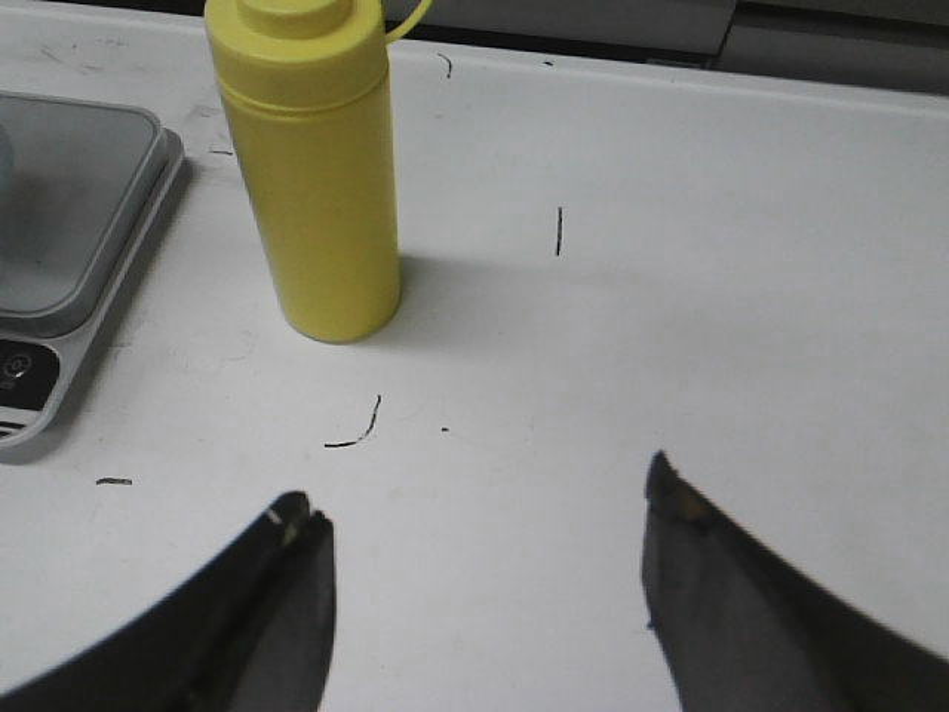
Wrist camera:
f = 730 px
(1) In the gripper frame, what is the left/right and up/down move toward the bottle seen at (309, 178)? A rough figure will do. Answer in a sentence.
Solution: You point straight at the bottle seen at (309, 178) after moving 66mm left and 30mm up.
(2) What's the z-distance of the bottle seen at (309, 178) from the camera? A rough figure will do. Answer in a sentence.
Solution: The range from the camera to the bottle seen at (309, 178) is 280mm.
